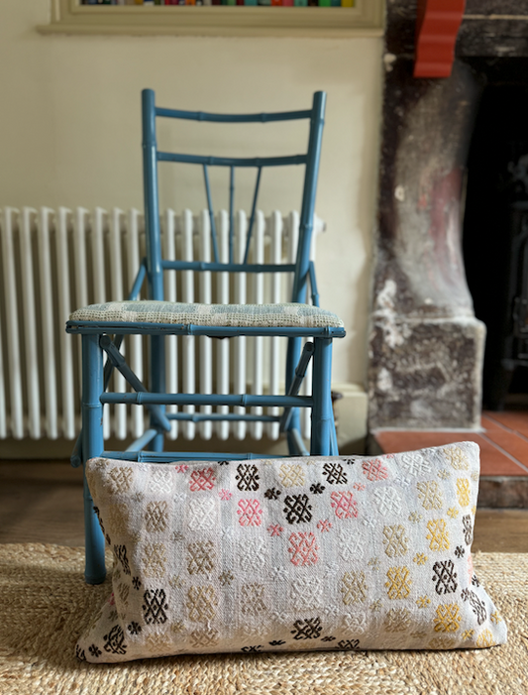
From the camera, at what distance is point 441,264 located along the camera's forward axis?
148 centimetres

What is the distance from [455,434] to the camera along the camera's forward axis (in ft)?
4.77

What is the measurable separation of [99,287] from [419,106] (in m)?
1.01

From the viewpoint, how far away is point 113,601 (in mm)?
688

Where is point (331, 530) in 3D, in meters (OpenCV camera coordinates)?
(0.09, 0.24, 0.65)

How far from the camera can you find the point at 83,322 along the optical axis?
73 cm

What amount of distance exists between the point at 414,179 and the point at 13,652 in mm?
1399

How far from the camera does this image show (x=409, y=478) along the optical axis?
690 millimetres

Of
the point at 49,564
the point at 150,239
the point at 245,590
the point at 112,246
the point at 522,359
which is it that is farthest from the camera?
the point at 522,359

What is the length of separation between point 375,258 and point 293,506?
38.3 inches

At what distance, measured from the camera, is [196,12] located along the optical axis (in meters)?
1.36

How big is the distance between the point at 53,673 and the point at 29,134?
134 cm

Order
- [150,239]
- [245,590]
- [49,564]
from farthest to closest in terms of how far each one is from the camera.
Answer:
[150,239]
[49,564]
[245,590]

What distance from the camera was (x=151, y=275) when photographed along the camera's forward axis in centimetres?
108

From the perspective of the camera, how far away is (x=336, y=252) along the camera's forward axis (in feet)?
4.83

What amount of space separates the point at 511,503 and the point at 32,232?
1432mm

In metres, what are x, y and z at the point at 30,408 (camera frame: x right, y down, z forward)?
(-0.64, 0.17, 1.38)

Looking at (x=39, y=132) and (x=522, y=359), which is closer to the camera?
(x=39, y=132)

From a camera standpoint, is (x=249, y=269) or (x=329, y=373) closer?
(x=329, y=373)

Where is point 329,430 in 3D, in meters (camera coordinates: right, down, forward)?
(0.10, 0.13, 0.77)

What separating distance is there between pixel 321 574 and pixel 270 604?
0.07 metres

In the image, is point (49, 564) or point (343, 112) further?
point (343, 112)

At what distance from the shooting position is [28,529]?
3.55 feet
